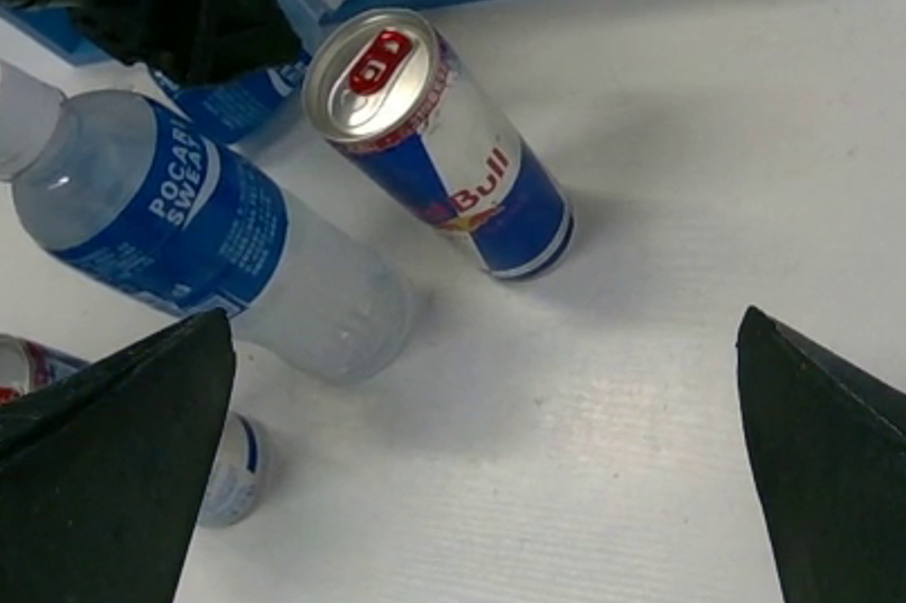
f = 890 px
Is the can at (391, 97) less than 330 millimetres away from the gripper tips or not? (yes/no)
Yes

